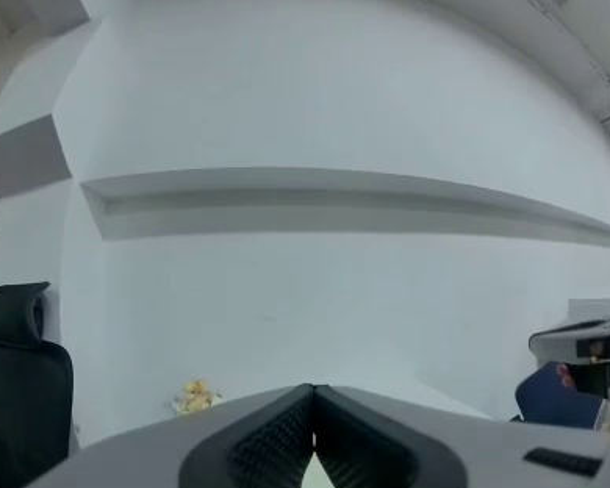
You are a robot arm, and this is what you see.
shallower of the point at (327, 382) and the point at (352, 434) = point at (352, 434)
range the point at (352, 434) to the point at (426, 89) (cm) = 115.9
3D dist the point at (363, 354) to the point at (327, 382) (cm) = 15.5
